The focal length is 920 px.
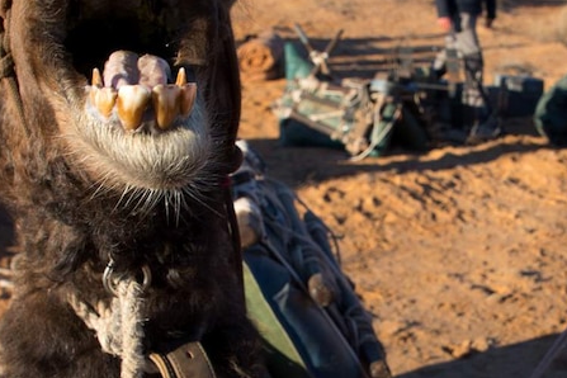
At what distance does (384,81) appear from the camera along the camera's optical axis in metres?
8.38

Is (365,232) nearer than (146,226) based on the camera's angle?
No

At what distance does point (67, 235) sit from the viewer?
6.19ft

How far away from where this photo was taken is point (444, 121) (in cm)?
899

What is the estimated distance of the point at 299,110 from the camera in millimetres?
8632

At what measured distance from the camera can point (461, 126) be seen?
356 inches

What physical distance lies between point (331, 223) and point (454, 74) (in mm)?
3026

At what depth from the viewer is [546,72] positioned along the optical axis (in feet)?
40.3

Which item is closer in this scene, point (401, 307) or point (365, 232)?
point (401, 307)

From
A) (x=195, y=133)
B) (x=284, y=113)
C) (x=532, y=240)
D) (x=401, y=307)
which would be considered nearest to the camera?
(x=195, y=133)

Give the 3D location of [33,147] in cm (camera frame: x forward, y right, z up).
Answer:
(189, -50, 8)

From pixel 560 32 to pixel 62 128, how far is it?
1501 centimetres

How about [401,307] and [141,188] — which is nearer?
[141,188]

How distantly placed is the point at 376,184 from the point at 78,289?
5710 millimetres

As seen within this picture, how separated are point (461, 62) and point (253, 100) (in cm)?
253

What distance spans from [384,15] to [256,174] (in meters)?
13.6

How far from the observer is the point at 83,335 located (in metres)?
1.97

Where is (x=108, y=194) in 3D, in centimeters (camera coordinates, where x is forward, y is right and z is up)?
(177, -33, -1)

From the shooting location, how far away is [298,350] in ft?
9.11

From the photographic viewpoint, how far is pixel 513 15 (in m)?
19.0

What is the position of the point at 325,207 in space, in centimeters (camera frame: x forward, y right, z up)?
(710, 33, -14)

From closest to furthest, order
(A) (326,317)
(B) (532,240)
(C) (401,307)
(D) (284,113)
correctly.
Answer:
(A) (326,317) → (C) (401,307) → (B) (532,240) → (D) (284,113)

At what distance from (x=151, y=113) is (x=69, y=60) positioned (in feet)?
0.80
